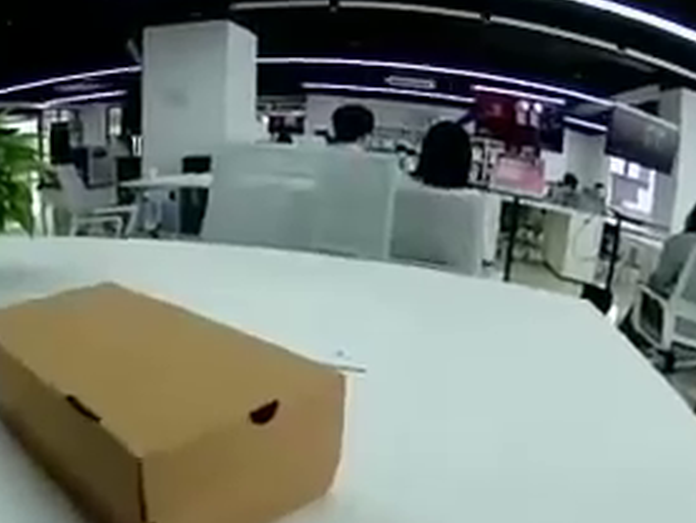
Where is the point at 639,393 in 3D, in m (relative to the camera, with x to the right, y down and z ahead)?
(0.408, 0.145, 0.631)

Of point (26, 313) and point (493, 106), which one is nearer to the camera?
point (26, 313)

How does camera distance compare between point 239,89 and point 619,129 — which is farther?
point 239,89

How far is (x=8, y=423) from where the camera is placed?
1.179 ft

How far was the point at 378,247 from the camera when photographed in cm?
123.3

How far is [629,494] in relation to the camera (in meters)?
0.399

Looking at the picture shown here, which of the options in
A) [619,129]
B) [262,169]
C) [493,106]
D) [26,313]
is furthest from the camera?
[493,106]

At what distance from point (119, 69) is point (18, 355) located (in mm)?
5914

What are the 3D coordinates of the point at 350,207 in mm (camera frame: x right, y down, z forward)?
(9, -128, 1259)

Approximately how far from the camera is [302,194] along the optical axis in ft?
4.193

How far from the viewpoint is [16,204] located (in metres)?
0.768

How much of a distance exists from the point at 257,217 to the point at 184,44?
15.017 ft

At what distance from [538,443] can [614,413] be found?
16.5 cm

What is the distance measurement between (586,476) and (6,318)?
0.539 meters

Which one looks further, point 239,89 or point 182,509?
point 239,89

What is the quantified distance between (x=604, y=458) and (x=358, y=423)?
25.2 cm

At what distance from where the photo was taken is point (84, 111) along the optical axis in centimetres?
535.1

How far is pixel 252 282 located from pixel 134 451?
2.228 ft

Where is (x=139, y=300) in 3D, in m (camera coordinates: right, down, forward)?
(-0.189, 0.032, 0.457)

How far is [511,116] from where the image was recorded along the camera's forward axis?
3.447m

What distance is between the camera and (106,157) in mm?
5314

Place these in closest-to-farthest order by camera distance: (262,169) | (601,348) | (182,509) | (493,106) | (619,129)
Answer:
(182,509)
(601,348)
(262,169)
(619,129)
(493,106)

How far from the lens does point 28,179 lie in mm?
786
